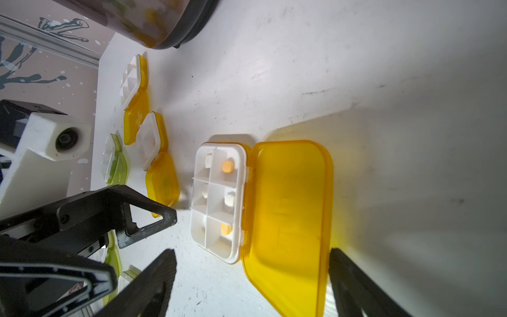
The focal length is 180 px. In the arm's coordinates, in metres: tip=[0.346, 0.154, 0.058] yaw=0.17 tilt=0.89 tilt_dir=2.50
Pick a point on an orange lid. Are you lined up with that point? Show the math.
Orange lid: at (288, 206)
Spot straight below the gripper: (288, 240)
Gap right in the image: about 0.002 m
Gap up in the image: about 0.022 m
Image right, in the arm's axes = (cos(yaw), sin(yaw)) = (cos(0.17), sin(0.17)) = (0.986, 0.169)
Image up, in the arm's axes = (-sin(yaw), cos(yaw)) = (-0.169, 0.986)
Move = gap right * image right + gap up * image up = 0.002 * (0.986, 0.169) + 0.022 * (-0.169, 0.986) = (-0.002, 0.022) m
Target = tip + move = (0.346, 0.154) + (-0.002, 0.022) = (0.344, 0.176) m
Length of the move = sqrt((-0.002)^2 + 0.022^2) = 0.022 m
Lined up (within 0.02 m)? 0.022 >= 0.02, so no
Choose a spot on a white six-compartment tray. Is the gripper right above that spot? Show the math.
White six-compartment tray: at (216, 197)
Spot straight below the gripper: (288, 240)
Gap right in the image: about -0.067 m
Gap up in the image: about 0.024 m
Image right, in the arm's axes = (cos(yaw), sin(yaw)) = (cos(0.17), sin(0.17)) = (0.986, 0.169)
Image up, in the arm's axes = (-sin(yaw), cos(yaw)) = (-0.169, 0.986)
Move = gap right * image right + gap up * image up = -0.067 * (0.986, 0.169) + 0.024 * (-0.169, 0.986) = (-0.070, 0.012) m
Target = tip + move = (0.346, 0.154) + (-0.070, 0.012) = (0.276, 0.166) m
Length of the move = sqrt((-0.070)^2 + 0.012^2) = 0.071 m
Lined up (within 0.02 m)? 0.071 >= 0.02, so no
